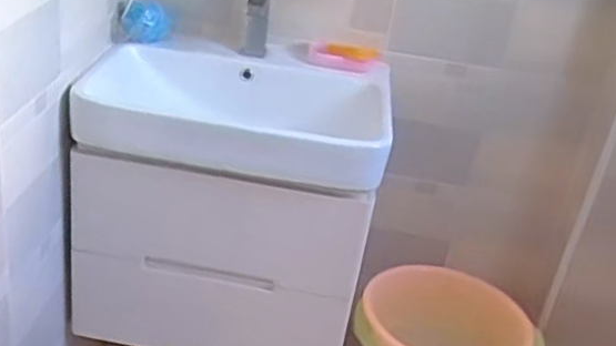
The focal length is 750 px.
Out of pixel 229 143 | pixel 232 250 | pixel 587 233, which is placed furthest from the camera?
pixel 587 233

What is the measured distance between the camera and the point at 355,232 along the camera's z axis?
151.6 centimetres

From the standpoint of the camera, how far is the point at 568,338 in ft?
6.28

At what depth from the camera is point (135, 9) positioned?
1.68m

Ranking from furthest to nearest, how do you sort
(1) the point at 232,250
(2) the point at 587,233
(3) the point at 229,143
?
1. (2) the point at 587,233
2. (1) the point at 232,250
3. (3) the point at 229,143

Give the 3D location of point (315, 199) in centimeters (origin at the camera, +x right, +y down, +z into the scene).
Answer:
(1.3, 5.1, 146.8)

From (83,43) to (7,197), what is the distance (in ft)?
1.47

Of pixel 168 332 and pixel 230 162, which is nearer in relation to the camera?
pixel 230 162

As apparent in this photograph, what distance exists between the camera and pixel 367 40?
1804 millimetres

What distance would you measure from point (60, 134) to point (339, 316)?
2.304 feet

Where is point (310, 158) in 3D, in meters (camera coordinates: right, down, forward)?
(0.002, -0.028, 1.407)

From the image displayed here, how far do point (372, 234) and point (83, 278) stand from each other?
2.441 feet

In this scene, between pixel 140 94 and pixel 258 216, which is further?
pixel 140 94

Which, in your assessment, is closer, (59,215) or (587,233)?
(59,215)

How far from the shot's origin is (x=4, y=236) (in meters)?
1.24

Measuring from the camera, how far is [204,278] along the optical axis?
1.60 meters

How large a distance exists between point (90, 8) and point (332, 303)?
0.81 m

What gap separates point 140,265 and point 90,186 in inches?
8.43

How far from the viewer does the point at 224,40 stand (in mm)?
1963

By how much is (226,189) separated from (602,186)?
795mm

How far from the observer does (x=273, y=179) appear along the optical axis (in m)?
1.44

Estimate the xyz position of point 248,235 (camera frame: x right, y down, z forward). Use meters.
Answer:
(-0.125, 0.130, 1.536)

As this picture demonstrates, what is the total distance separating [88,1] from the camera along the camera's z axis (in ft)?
4.95
